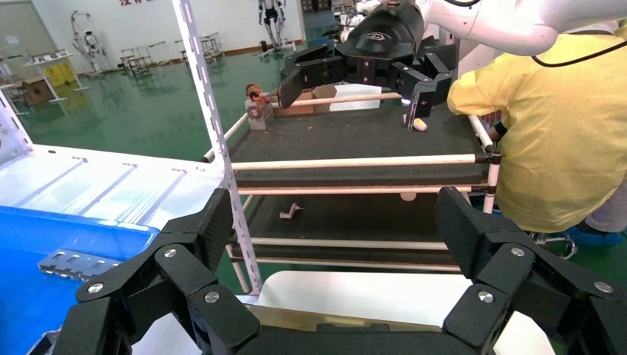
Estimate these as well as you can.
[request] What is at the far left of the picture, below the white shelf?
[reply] It is a blue plastic bin with a metallic-looking part in it.
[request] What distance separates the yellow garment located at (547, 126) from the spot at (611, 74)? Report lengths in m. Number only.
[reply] 0.18
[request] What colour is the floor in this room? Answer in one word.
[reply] Green
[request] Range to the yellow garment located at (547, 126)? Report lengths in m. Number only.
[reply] 0.93
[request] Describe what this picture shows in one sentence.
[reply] A black robot gripper is in front of a cart with dark shelves in a large room, with another robot arm above the cart and a person in yellow to the right.
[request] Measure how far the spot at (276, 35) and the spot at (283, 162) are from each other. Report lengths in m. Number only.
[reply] 5.66
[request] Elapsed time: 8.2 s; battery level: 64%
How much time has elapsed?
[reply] 8.2 s
